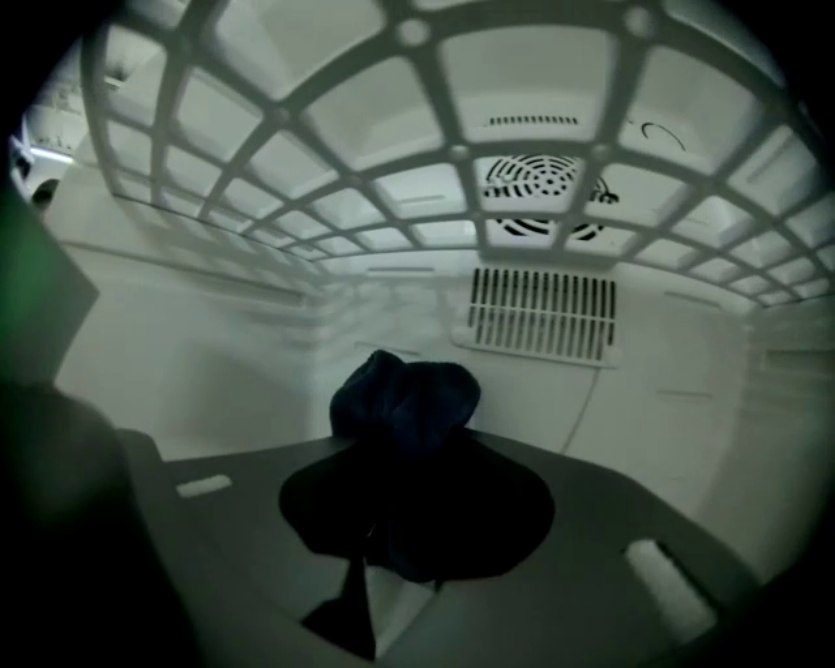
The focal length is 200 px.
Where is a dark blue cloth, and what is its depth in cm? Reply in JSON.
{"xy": [410, 407], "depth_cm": 8.9}
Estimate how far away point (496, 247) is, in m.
0.091
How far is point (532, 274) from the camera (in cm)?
10.7
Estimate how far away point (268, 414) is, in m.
0.126
